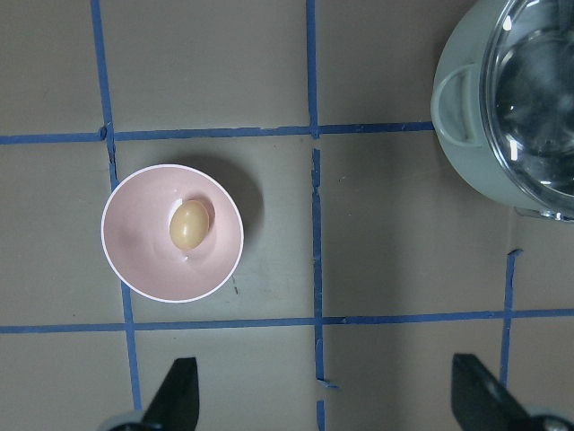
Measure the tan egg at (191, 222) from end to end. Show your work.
True size: about 4.8 cm
Endpoints: (173, 241), (205, 209)
Apparent size = sqrt((205 - 173)^2 + (241 - 209)^2) = 45 px
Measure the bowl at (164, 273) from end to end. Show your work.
True size: about 14.5 cm
Endpoints: (101, 233), (243, 233)
Apparent size = 243 - 101 = 142 px
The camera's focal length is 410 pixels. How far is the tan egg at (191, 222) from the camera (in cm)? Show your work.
Distance from the camera = focal length * true size / apparent size = 410 * 4.8 / 45 = 43.7 cm
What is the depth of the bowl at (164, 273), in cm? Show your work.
Distance from the camera = focal length * true size / apparent size = 410 * 14.5 / 142 = 41.9 cm
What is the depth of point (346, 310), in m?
0.50
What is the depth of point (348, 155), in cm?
46.1
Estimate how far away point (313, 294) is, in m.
0.50
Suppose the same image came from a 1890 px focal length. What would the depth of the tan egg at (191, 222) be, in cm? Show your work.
Distance from the camera = focal length * true size / apparent size = 1890 * 4.8 / 45 = 201.6 cm
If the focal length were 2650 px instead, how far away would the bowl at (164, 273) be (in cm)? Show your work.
Distance from the camera = focal length * true size / apparent size = 2650 * 14.5 / 142 = 270.6 cm
